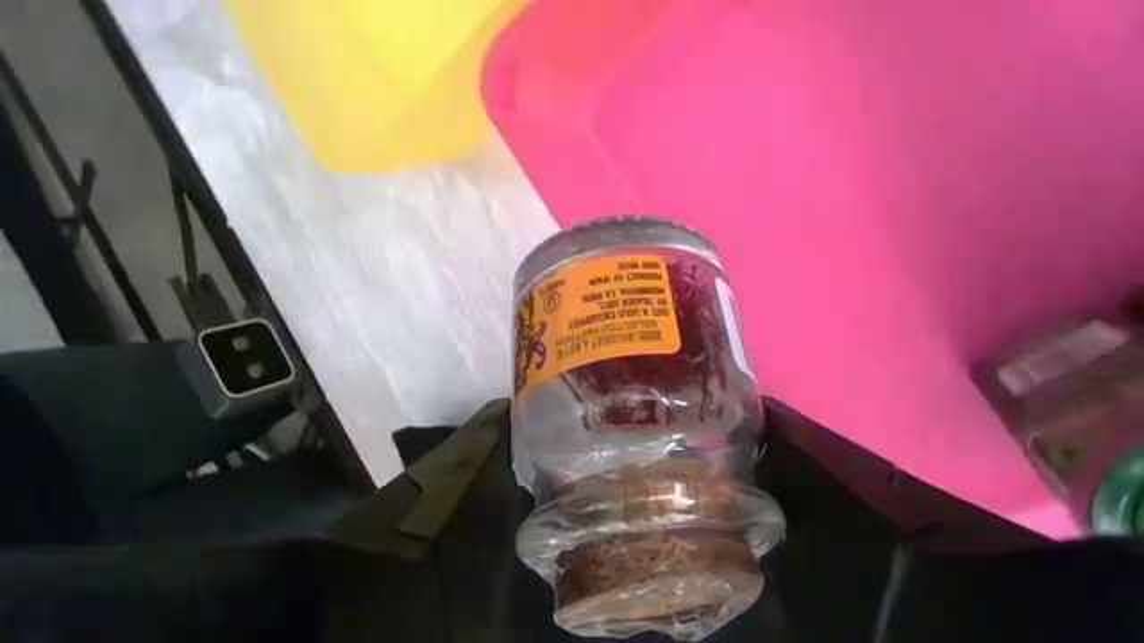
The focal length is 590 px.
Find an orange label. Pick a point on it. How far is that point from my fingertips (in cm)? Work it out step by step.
Where the fingertips would meet: pixel (635, 423), depth ≈ 10.9 cm
Orange label: pixel (597, 309), depth ≈ 8.8 cm
Ahead = object depth − fingertip depth = 8.8 − 10.9 = -2.1 cm
Right of the fingertips ≈ -0.8 cm
Down from the fingertips ≈ -2.1 cm
Straight-line distance = √(ahead² + right² + down²) = √((-2.1)² + (-0.8)² + (-2.1)²) = 3.1 cm
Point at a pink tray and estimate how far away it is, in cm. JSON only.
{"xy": [891, 141], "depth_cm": 21.0}
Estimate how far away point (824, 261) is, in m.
0.23
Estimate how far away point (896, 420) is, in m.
0.23
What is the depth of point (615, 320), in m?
0.09
